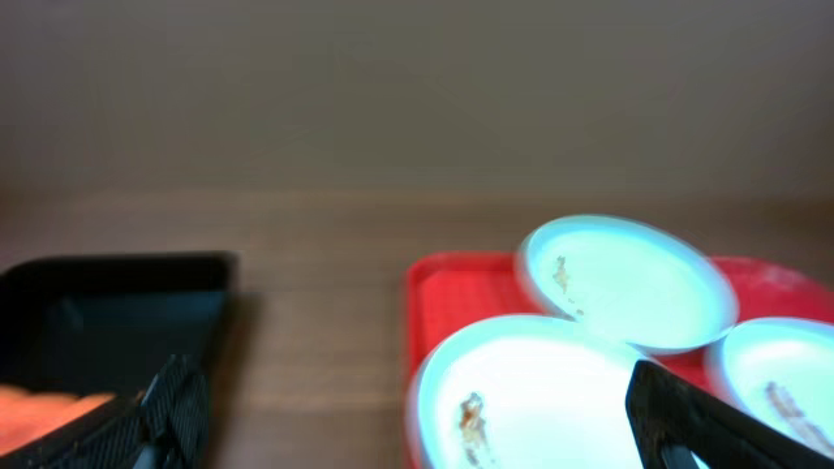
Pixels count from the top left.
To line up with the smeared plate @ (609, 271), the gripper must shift right.
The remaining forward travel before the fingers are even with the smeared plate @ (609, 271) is 30 cm.
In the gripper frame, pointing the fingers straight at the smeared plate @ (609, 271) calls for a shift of 19 cm to the right and 15 cm down.
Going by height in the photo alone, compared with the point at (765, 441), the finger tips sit higher.
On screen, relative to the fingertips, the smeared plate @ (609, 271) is higher.
